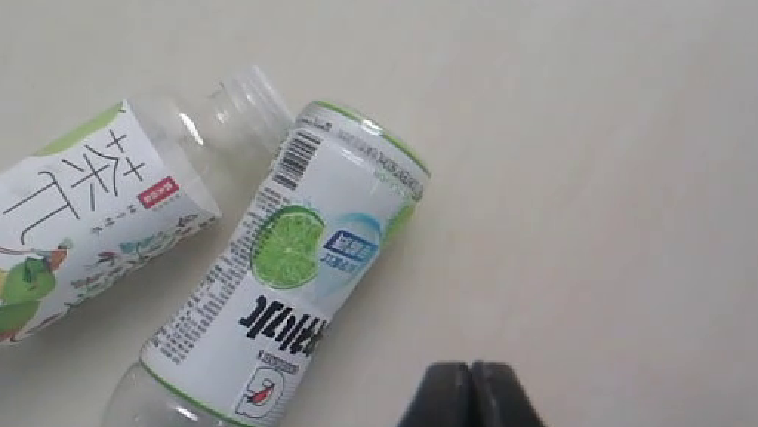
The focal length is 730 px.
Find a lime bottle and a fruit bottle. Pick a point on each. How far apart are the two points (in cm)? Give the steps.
Lime bottle: at (296, 285), depth ≈ 31.0 cm
Fruit bottle: at (88, 211), depth ≈ 31.2 cm
Difference in the image plane ≈ 9.4 cm
Depth difference = 31.2 − 31.0 = 0.2 cm
Straight-line distance = √(difference in the image plane² + depth difference²) = √(9.4² + 0.2²) = 9.4 cm
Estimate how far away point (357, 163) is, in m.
0.31
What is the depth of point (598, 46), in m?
0.40
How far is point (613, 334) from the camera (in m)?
0.37
